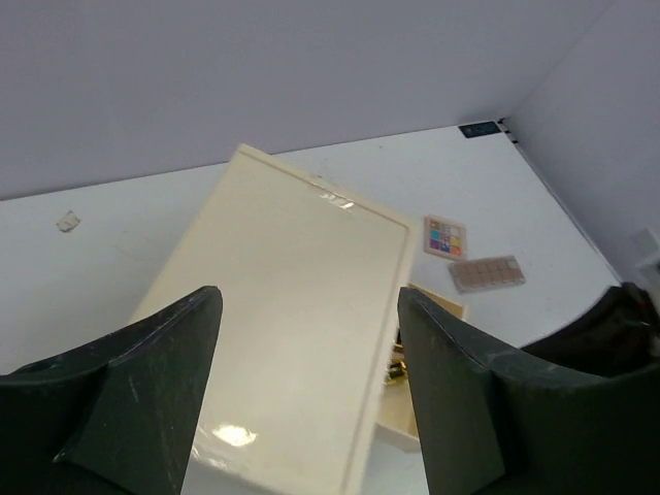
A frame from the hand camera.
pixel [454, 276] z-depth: 63 centimeters
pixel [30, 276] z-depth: 47 centimeters
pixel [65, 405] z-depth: 6 centimeters
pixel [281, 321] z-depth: 28 centimeters
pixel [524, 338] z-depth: 62 centimeters
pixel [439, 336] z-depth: 10 centimeters
